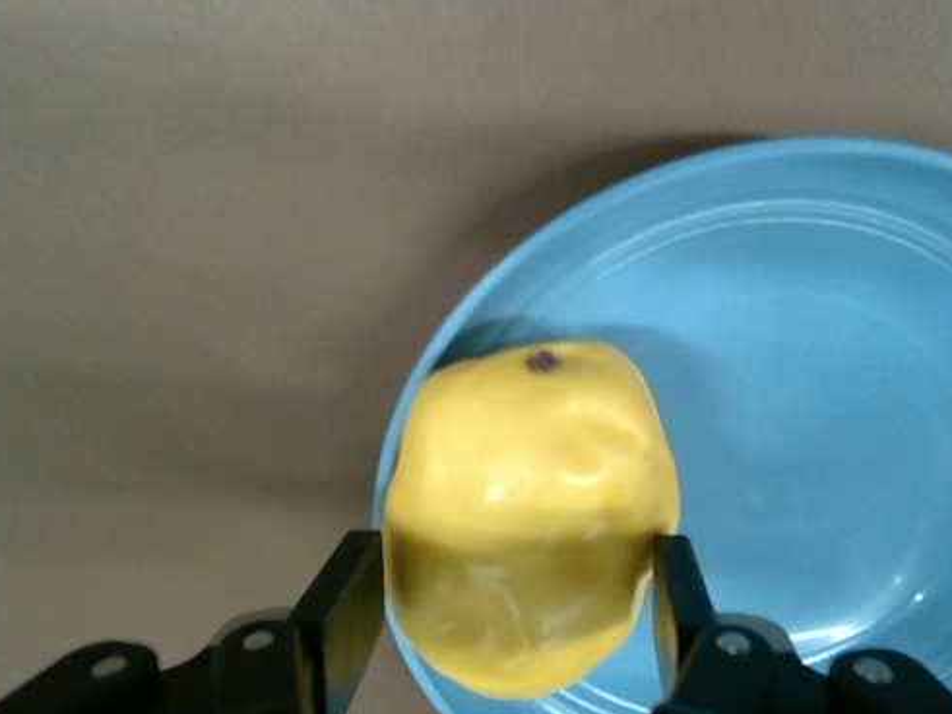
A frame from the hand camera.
Question: Hey, how wide's the potato seen at <528, 519> (centimeters)?
Answer: roughly 5.9 centimetres

Question: Between the potato seen at <528, 519> and the plate seen at <877, 412>, what's closest to the camera?
Answer: the potato

